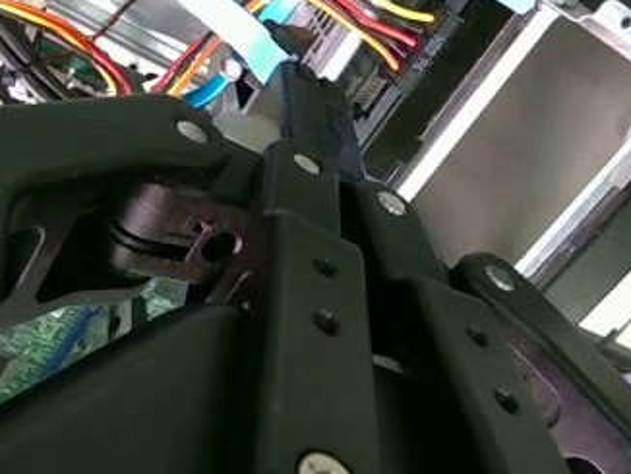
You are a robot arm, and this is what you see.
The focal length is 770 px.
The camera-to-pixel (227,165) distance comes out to 0.117 m.
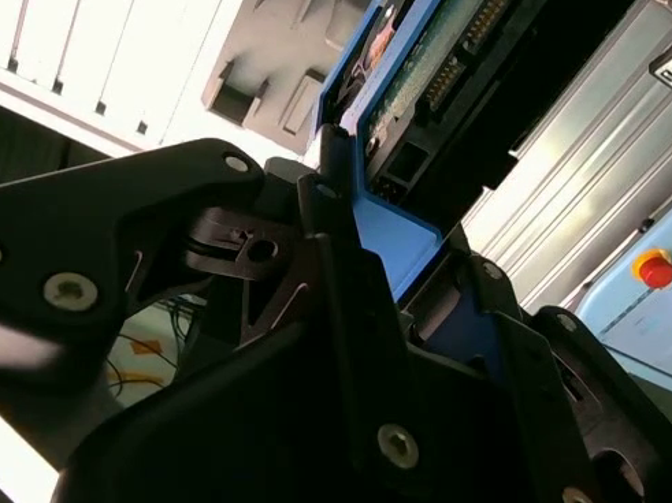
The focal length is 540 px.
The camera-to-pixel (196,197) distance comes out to 0.100 m.
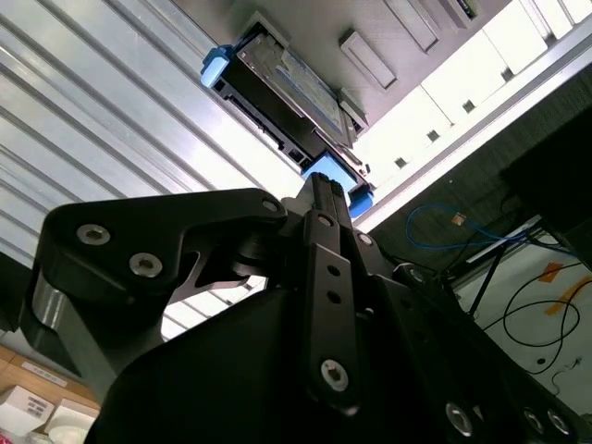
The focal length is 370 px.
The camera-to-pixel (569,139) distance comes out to 1.101 m.
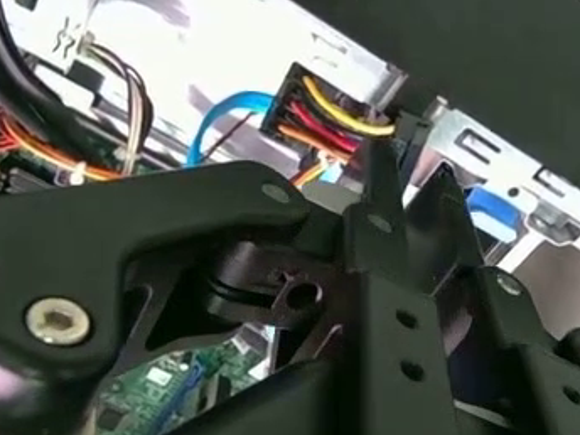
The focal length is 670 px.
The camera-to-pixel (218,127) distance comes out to 0.355 m.
